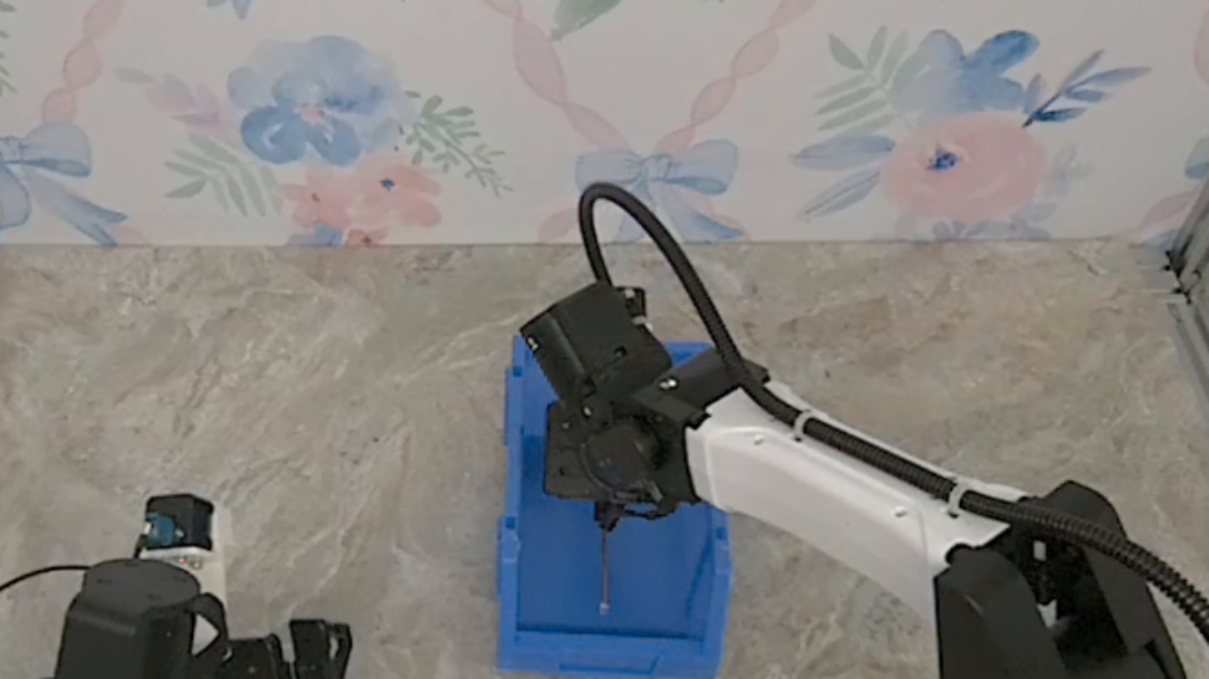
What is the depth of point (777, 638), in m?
0.987
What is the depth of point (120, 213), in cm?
123.7
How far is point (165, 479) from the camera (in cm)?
107.3
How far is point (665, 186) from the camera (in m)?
1.208
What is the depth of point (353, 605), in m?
1.005
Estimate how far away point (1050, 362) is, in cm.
115.1
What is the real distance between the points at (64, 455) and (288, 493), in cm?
18.7
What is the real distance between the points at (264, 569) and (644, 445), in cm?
39.3
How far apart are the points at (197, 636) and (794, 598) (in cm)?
50.6
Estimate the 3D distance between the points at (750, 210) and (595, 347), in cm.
49.1
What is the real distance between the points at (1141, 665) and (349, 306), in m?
0.747
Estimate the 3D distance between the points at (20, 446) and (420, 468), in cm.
32.5
